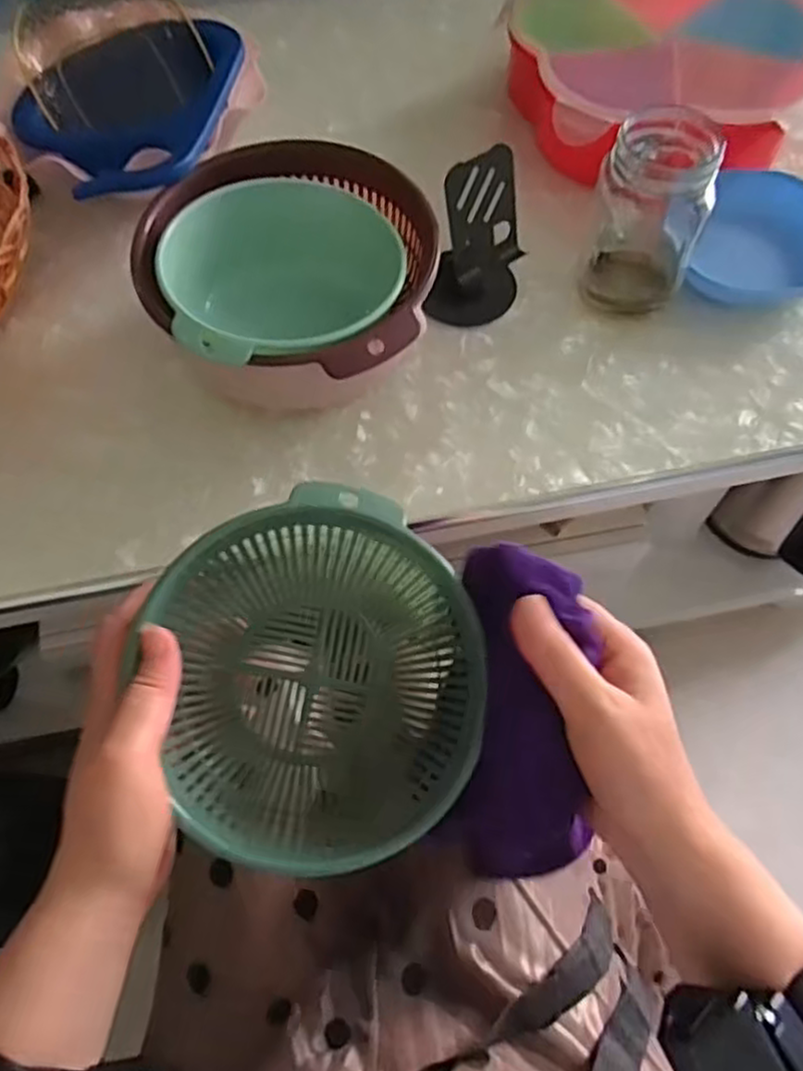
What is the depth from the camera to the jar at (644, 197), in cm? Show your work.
Edges: (674, 106), (631, 314)
True size parallel to the image plane ≈ 15.6 cm
Size in the image = √((674 - 631)² + (314 - 106)²) = 212 px
Focal length ≈ 720 px
Depth = focal length · true size / size in the image = 720 · 15.6 / 212 = 53.0 cm
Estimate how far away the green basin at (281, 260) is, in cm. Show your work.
Edges: (154, 271), (407, 271)
True size parallel to the image plane ≈ 18.0 cm
Size in the image = 407 - 154 = 253 px
Depth = focal length · true size / size in the image = 720 · 18.0 / 253 = 51.2 cm
